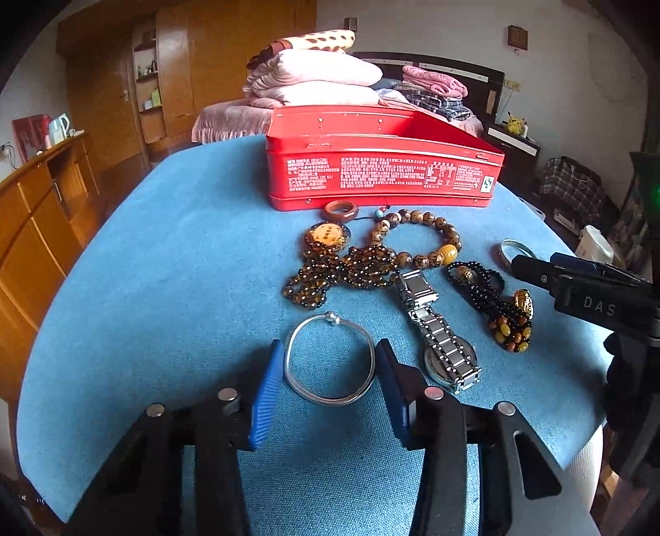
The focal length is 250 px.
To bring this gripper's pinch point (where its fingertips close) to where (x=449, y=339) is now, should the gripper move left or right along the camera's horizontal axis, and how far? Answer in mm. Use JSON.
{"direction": "right", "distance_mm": 63}

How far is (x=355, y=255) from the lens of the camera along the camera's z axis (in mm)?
160

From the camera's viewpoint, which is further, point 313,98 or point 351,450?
point 313,98

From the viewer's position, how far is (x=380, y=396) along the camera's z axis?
0.108 meters

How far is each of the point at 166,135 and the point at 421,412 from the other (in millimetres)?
3606

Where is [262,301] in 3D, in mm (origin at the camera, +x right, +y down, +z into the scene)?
(-40, 12, 146)

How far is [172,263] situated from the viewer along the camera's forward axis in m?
0.169

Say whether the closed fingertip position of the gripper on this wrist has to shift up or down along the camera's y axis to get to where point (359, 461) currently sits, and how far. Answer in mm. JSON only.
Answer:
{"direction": "down", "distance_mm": 41}

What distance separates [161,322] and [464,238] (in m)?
0.238

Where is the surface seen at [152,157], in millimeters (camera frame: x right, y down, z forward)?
(-2202, -1533, 2297)

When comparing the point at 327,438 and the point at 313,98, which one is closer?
the point at 327,438

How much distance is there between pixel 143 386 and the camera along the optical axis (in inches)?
3.99

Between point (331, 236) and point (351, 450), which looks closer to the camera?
point (351, 450)

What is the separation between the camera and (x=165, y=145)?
235.1 centimetres

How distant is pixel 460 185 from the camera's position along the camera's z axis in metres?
0.220

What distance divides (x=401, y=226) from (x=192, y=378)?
0.610 ft

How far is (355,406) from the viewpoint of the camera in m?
0.105

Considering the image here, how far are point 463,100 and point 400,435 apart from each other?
2.749 m

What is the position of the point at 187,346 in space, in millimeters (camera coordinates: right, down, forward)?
(-79, 37, 122)

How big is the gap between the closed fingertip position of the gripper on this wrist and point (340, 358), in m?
0.010

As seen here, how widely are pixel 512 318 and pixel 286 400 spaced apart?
13.6 cm

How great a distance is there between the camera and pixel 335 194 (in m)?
0.211

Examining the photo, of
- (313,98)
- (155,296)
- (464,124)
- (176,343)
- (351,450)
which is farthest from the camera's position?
(464,124)

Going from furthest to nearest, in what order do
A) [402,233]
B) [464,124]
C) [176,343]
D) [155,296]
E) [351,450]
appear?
[464,124]
[402,233]
[155,296]
[176,343]
[351,450]

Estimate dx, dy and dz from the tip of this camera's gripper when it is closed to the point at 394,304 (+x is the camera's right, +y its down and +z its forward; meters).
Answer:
(0.038, -0.021, 0.016)

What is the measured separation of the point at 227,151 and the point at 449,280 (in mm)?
383

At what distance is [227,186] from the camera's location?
25.9 centimetres
